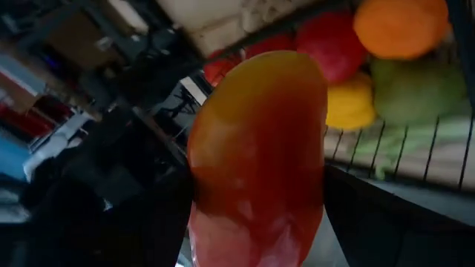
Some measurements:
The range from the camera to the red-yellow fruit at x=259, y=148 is 3.3 in.
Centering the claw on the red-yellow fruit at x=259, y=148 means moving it 0.1 in left and 0.9 in up.
